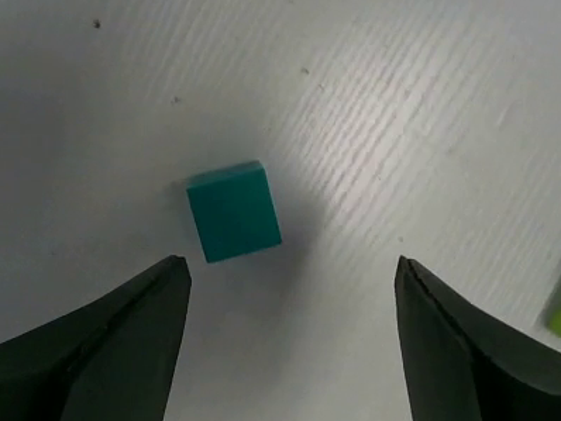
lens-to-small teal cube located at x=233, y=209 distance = 18cm
